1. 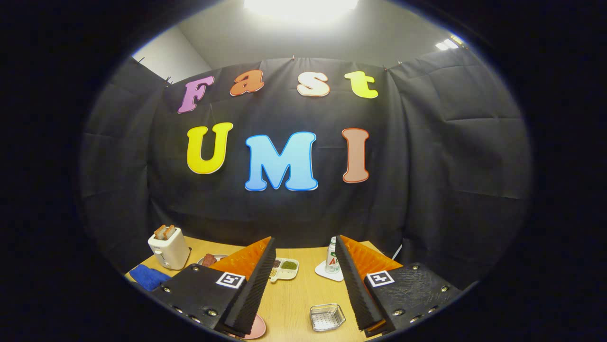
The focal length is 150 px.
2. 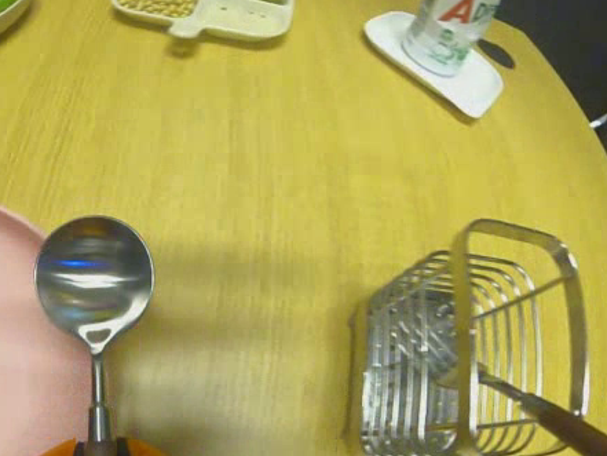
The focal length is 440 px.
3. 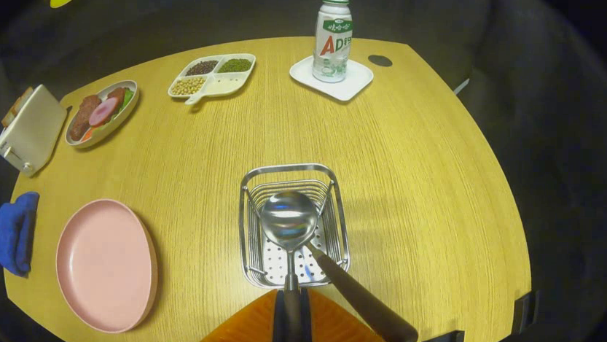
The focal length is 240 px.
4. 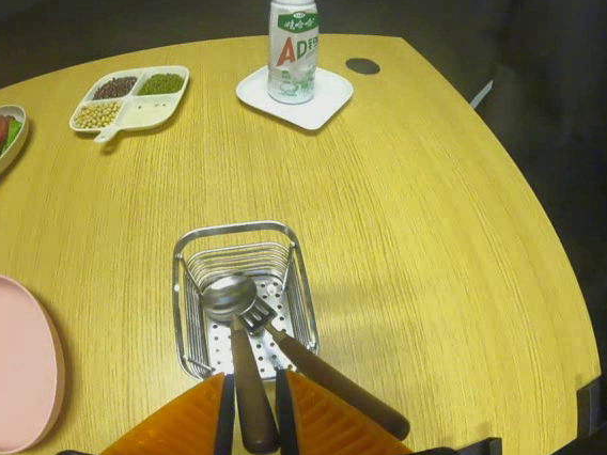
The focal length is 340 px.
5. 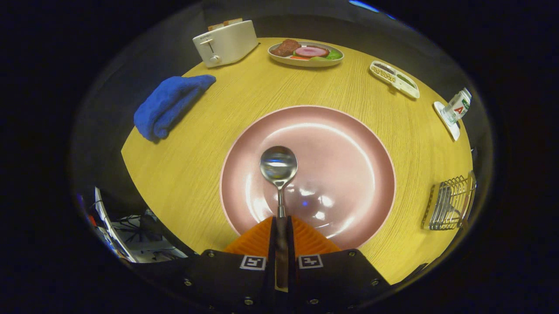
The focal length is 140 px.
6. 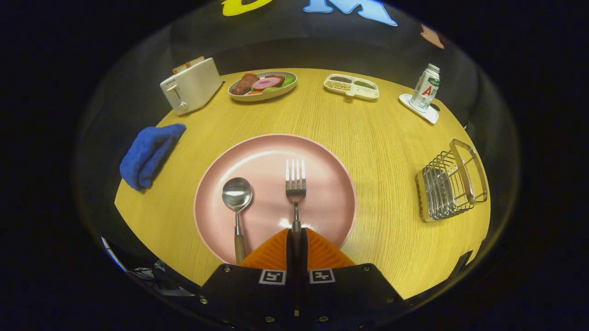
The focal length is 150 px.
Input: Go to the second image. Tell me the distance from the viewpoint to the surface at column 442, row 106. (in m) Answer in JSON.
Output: {"answer_m": 0.374}
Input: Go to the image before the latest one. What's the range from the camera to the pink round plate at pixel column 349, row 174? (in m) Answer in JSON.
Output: {"answer_m": 0.147}
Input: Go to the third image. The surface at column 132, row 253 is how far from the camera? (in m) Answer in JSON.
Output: {"answer_m": 0.211}
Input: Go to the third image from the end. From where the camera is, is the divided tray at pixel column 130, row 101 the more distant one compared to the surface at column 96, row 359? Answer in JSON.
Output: {"answer": true}
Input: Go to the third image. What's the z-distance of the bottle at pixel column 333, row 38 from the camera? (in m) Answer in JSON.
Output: {"answer_m": 0.308}
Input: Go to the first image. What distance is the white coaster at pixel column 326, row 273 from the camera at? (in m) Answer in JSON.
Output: {"answer_m": 0.454}
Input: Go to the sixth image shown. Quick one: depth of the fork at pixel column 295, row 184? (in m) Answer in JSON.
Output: {"answer_m": 0.182}
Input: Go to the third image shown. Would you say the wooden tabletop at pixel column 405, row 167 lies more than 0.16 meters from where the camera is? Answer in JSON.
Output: {"answer": true}
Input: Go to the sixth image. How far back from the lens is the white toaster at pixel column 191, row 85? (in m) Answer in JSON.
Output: {"answer_m": 0.230}
